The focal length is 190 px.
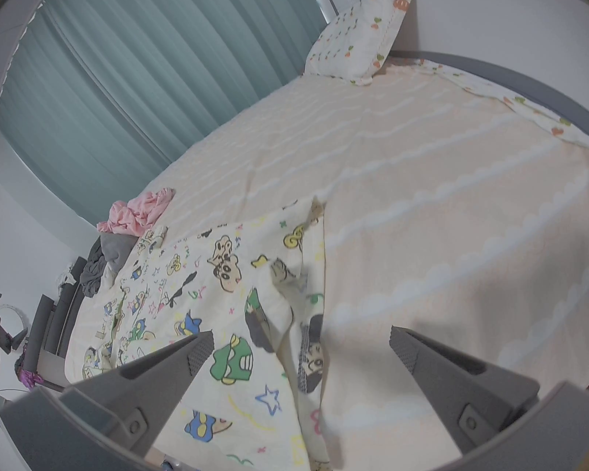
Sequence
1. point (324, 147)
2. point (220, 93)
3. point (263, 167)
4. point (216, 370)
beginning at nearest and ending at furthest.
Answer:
point (216, 370)
point (324, 147)
point (263, 167)
point (220, 93)

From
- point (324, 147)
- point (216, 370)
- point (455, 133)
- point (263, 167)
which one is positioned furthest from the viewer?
point (263, 167)

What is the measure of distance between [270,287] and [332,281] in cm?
5.5

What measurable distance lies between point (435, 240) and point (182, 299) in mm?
292

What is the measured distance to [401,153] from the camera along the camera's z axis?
0.694 ft

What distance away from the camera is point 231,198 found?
34.6cm

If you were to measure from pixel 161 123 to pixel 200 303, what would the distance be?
1752 millimetres

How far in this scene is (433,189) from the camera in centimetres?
16.5

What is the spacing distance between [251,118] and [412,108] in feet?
2.243

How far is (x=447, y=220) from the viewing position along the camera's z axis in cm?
14.2

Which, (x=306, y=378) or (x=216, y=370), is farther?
(x=216, y=370)

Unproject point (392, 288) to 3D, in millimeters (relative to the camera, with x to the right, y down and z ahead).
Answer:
(78, 42, 136)

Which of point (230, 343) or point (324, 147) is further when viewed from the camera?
point (324, 147)

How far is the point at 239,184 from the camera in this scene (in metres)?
0.365

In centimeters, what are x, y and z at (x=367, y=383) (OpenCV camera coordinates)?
(5.1, 10.3, 10.6)

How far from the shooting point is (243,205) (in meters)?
0.308

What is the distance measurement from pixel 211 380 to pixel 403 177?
11.07 inches

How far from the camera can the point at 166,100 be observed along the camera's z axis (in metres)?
1.111

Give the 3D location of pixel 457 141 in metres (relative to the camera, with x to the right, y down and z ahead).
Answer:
(0.210, -0.122, 0.181)

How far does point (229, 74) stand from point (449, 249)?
1634 mm

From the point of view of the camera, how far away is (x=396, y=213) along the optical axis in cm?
17.1

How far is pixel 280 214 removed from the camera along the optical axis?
0.224 metres

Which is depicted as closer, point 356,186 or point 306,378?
point 306,378
